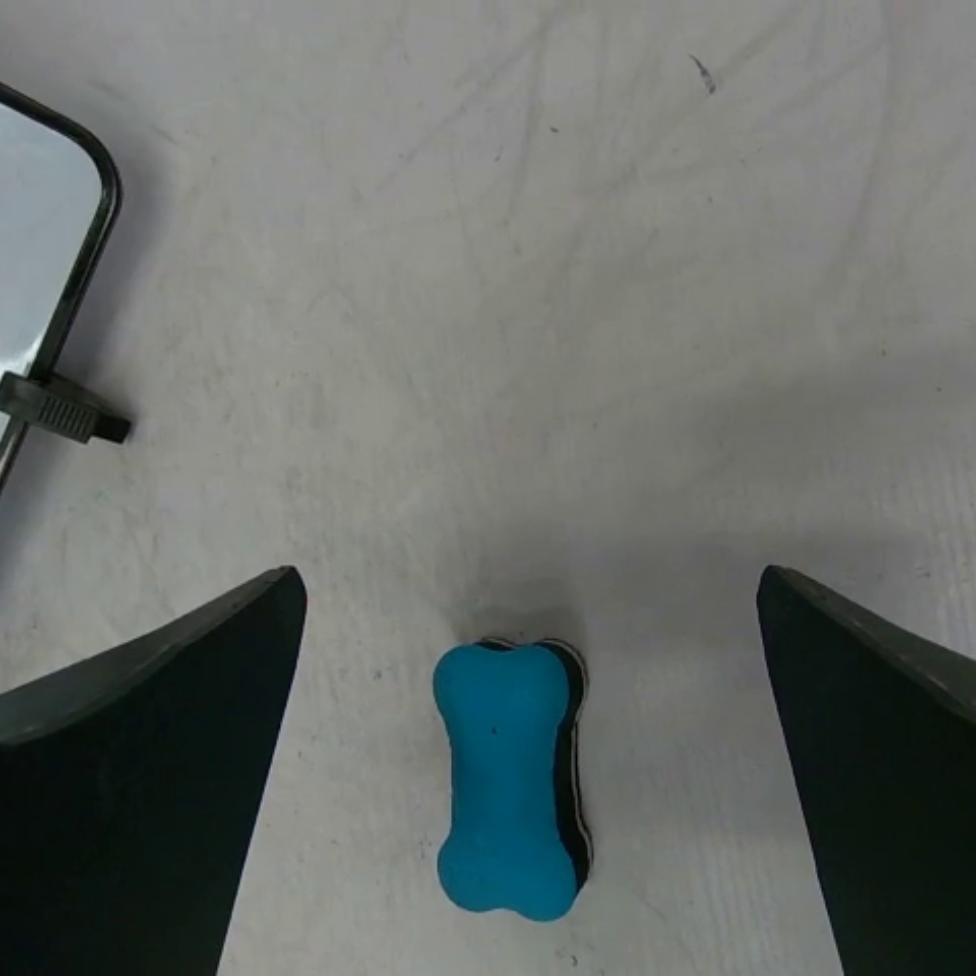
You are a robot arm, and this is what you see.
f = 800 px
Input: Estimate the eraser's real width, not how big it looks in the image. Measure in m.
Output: around 0.034 meters
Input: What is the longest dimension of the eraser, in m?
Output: around 0.069 meters
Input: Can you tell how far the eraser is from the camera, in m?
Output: around 0.207 meters
